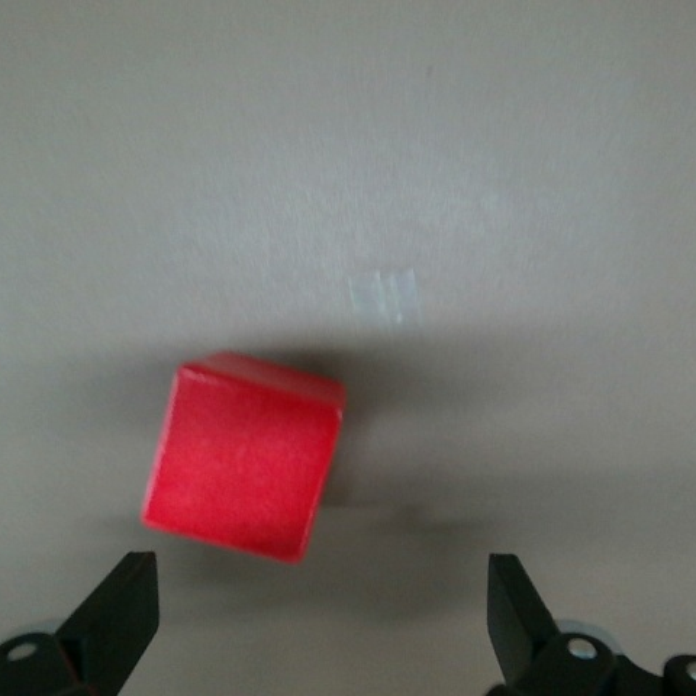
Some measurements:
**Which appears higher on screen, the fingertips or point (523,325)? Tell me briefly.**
Point (523,325) is higher in the photo.

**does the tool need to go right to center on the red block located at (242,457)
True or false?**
False.

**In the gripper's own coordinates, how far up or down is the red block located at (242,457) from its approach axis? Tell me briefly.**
I'd say 33 millimetres up.

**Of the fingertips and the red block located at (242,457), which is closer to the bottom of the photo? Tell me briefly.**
The fingertips are nearer the bottom of the photo than the red block located at (242,457).

